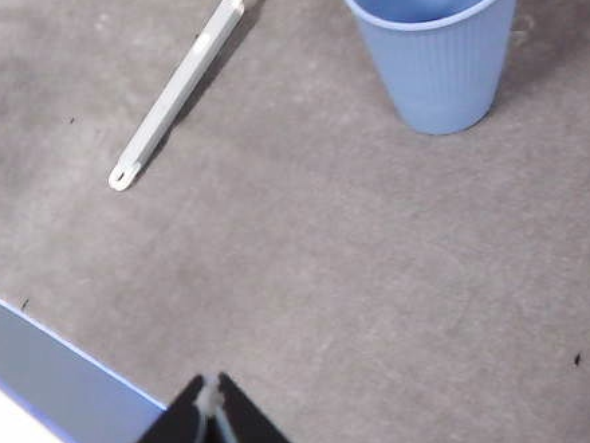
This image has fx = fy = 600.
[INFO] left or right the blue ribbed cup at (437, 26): Right
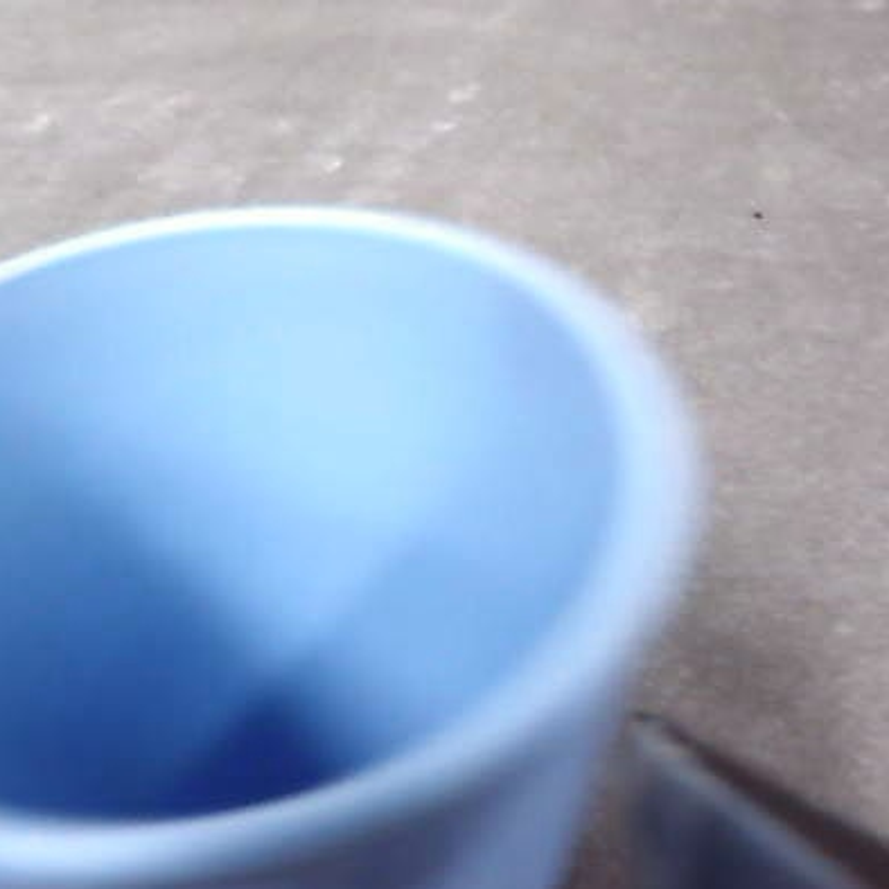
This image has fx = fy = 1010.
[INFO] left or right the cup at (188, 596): Left
